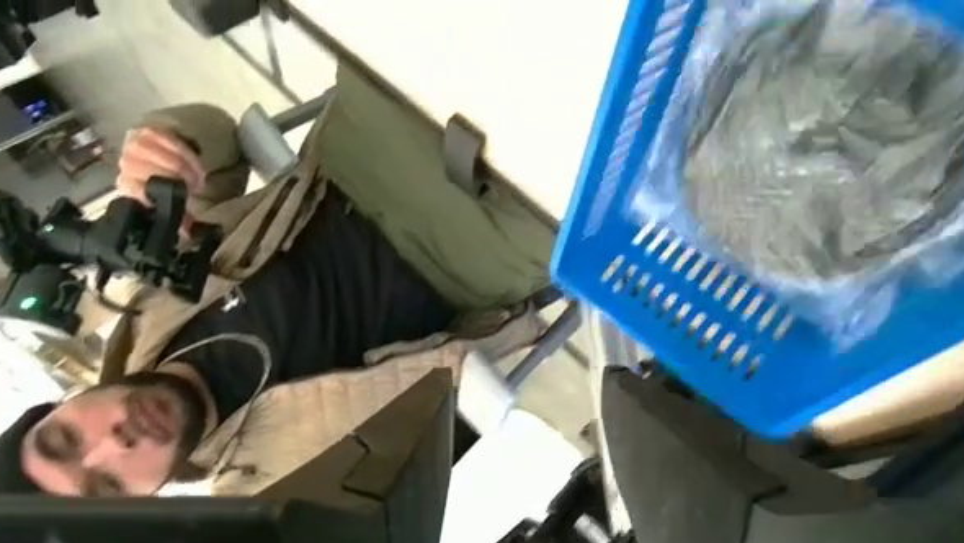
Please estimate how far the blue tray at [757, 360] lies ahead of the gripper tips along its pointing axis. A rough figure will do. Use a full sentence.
In the pointing direction, the distance still to close between the jaws and the blue tray at [757, 360] is 101 millimetres.
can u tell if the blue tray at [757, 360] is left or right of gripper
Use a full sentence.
The blue tray at [757, 360] is positioned to the gripper's right.
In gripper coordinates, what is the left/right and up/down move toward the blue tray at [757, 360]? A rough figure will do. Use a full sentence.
The in-plane displacement from the gripper axis to the blue tray at [757, 360] amounts to 107 millimetres to the right and 46 millimetres down.
